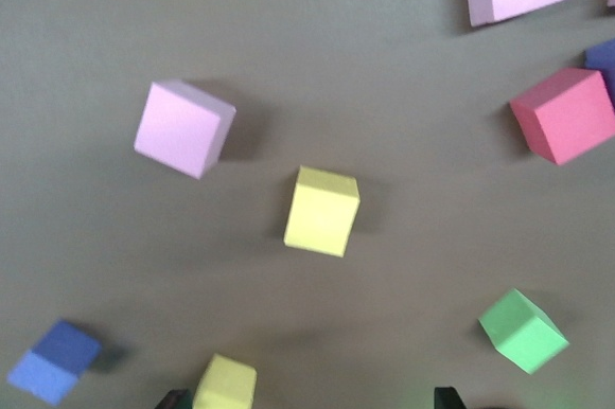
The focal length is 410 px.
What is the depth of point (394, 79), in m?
0.39
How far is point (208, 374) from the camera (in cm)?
51.0
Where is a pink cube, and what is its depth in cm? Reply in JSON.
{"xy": [491, 4], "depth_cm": 32.2}
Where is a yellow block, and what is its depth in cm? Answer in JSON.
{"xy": [326, 199], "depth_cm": 38.1}
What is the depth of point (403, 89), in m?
0.40
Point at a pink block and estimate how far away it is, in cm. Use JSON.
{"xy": [185, 125], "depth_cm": 34.4}
